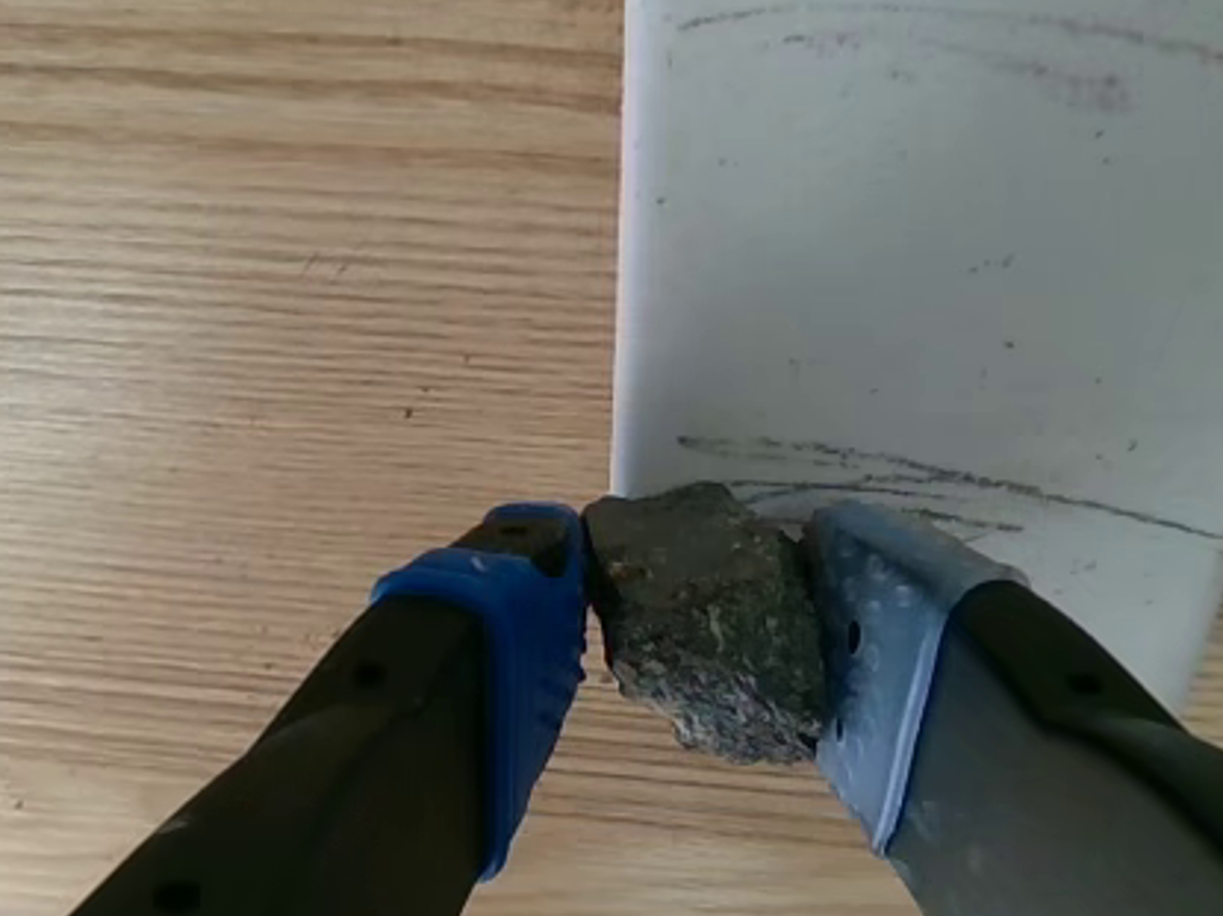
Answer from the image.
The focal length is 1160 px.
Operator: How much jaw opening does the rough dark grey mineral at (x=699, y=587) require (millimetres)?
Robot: 23 millimetres, roughly.
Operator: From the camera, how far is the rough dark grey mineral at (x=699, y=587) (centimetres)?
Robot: 12.1 centimetres or so.
